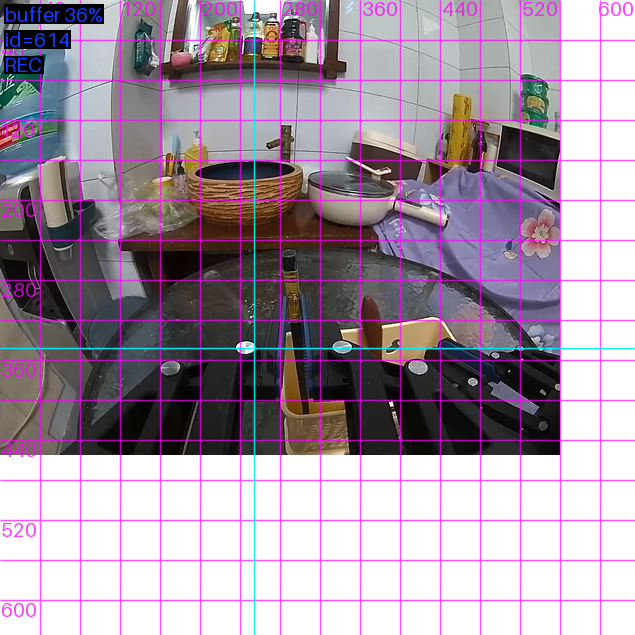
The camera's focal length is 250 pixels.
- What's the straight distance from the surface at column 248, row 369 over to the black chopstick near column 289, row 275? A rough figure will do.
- 2 inches
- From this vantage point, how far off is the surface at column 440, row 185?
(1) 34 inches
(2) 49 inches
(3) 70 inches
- 1
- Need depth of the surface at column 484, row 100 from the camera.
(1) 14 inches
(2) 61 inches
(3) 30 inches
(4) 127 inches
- 3
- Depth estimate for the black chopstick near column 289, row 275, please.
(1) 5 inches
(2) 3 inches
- 1
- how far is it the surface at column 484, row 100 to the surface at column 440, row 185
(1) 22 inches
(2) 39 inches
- 1
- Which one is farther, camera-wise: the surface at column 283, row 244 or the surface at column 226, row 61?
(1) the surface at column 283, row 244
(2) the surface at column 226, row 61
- 2
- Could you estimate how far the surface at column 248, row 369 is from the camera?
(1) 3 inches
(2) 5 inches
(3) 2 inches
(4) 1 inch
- 1
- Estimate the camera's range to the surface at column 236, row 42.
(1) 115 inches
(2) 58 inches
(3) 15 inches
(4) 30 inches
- 4
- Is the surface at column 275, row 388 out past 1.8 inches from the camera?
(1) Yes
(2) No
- 1
